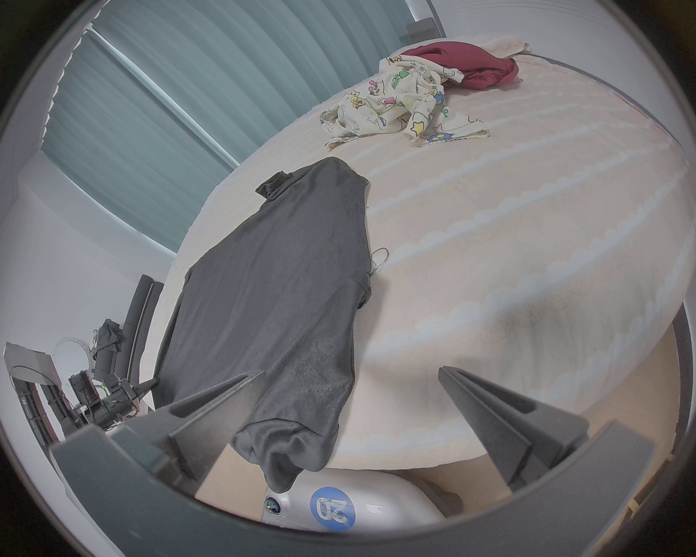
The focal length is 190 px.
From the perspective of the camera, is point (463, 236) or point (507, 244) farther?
point (463, 236)

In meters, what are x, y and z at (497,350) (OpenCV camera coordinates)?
(0.105, 0.050, 0.105)

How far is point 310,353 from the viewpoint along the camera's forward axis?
0.168m

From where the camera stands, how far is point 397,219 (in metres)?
0.198

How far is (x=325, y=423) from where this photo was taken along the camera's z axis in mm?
134

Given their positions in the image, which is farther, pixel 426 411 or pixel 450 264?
pixel 450 264

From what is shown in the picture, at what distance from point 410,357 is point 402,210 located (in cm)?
15.3

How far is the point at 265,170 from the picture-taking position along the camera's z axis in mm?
579

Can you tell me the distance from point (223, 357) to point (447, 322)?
282mm

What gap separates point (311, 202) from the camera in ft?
0.929

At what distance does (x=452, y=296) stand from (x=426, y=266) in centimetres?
3.6

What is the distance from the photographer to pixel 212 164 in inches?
49.00

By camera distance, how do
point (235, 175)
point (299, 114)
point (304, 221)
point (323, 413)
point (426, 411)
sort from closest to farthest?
point (426, 411), point (323, 413), point (304, 221), point (235, 175), point (299, 114)

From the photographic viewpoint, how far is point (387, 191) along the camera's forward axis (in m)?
0.226

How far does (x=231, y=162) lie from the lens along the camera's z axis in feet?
4.225

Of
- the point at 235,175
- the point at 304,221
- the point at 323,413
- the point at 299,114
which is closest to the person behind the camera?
the point at 323,413

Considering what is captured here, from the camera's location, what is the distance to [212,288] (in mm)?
348

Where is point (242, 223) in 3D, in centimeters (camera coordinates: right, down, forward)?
(-24.0, -12.7, 38.7)

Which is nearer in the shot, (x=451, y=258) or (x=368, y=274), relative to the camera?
(x=451, y=258)

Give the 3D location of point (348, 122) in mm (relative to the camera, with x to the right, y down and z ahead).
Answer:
(3, -343, 338)

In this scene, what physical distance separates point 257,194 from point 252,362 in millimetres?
471

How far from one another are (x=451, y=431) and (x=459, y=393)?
6.6 centimetres

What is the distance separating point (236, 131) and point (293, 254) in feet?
5.278
